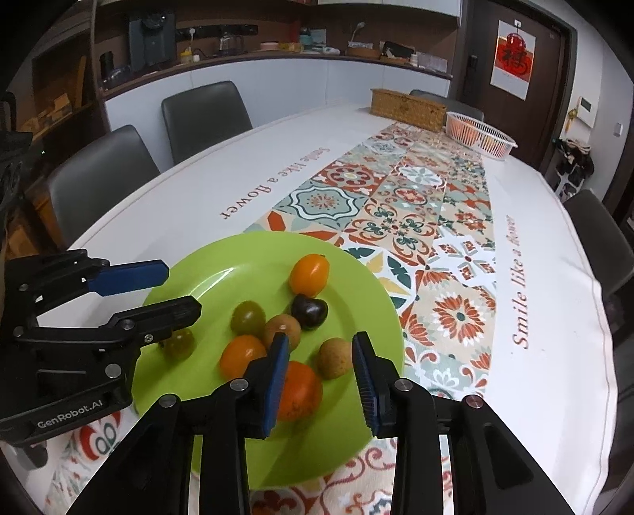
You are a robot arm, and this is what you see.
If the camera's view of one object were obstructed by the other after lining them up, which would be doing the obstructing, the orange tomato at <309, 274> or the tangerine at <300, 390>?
the tangerine
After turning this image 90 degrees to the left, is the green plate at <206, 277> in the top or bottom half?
bottom
